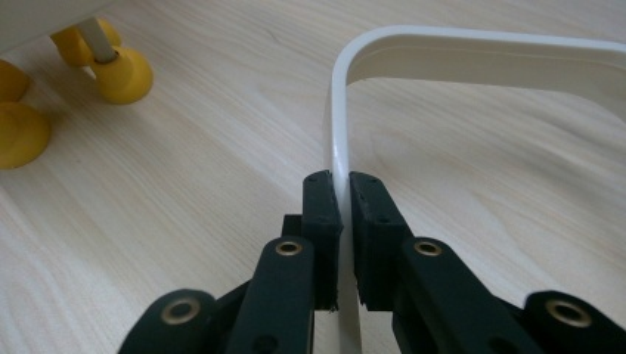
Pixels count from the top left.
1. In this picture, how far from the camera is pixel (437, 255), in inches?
That's 2.6 in.
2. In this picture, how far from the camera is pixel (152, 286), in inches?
That's 6.1 in.
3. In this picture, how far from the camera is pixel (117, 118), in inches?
That's 8.5 in.
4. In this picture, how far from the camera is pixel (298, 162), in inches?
That's 7.7 in.
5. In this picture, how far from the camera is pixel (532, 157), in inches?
That's 7.8 in.
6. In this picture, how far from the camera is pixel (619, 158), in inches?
That's 7.8 in.
